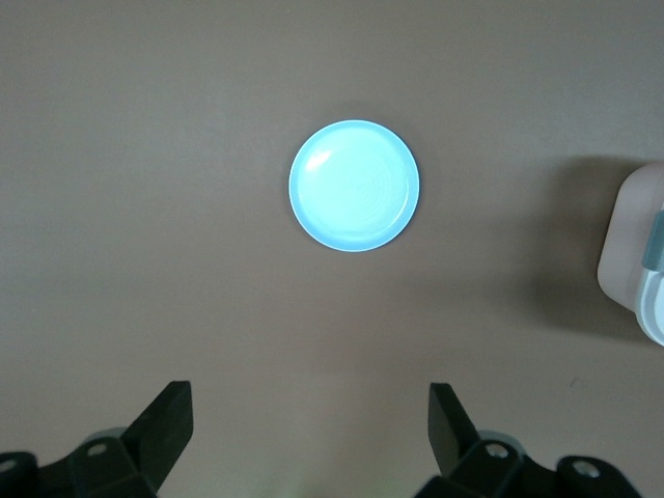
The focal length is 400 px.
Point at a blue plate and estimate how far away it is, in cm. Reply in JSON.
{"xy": [354, 186], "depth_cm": 58.6}
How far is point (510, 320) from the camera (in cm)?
60.7
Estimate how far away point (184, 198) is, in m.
0.614
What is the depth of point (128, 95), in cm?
59.2
